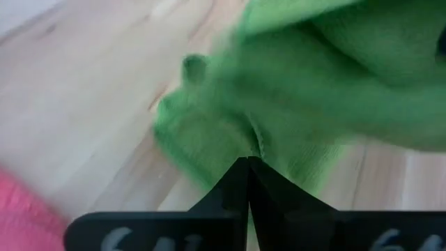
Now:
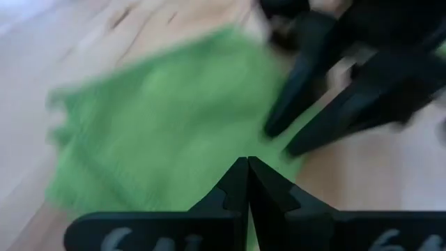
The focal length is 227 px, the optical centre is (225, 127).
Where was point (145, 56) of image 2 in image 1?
[211, 34]
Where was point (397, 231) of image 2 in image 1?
on the gripper
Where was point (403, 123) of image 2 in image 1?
out of view
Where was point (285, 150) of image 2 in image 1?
moved
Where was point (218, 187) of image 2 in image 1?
on the gripper
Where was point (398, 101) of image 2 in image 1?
out of view
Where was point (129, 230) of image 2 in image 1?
on the gripper
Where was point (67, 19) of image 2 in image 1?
out of view
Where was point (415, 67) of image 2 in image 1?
out of view
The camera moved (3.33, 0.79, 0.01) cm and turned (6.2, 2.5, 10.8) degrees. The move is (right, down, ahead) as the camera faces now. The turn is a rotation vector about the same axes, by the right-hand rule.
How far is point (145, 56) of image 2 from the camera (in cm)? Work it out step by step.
Match in image 1: (211, 34)
Lens distortion: small
With the camera's turn undone = (211, 34) rotated by (-6.2, -2.5, -10.8) degrees = (187, 66)
Disparity in x = 187 - 145 = 42 px
Pixels from centre = 187 - 225 = -38 px
Depth = (focal length · move right - pixels from centre · move ahead) / disparity = (227 · 3.33 - (-38) · 0.01) / 42 = (755.91 - (-0.38)) / 42 = 756.29 / 42 = 18.0 cm
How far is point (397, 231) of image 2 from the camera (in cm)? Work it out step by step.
Match in image 1: it moves with the camera, so can't triangulate
Estimated depth ≈ 3.5 cm
